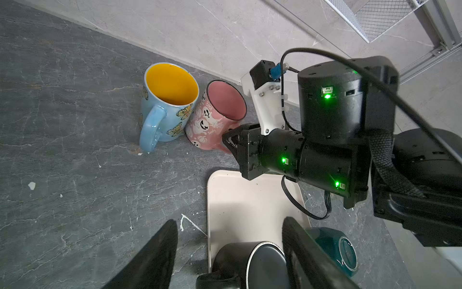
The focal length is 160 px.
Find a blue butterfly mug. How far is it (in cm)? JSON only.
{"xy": [167, 107], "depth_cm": 23.8}
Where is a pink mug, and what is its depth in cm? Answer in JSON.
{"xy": [217, 117], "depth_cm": 27.6}
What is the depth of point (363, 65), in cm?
12.2
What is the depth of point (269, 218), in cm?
36.4
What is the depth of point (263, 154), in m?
0.22
